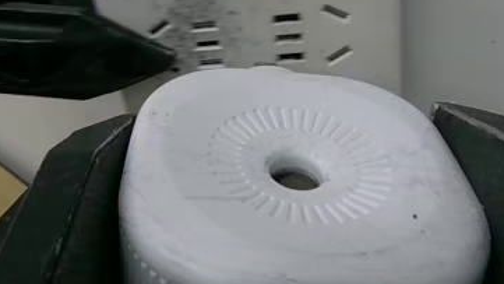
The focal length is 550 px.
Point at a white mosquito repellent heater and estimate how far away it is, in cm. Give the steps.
Location: (298, 225)
Opposite edges: (120, 237), (489, 237)
Apparent size = 489 − 120 = 369 px
Physical size ≈ 5.2 cm
Depth = focal length × physical size / apparent size = 550 × 5.2 / 369 = 7.8 cm
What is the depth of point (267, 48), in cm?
16.2
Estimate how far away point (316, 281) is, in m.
0.07
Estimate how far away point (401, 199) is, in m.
0.08
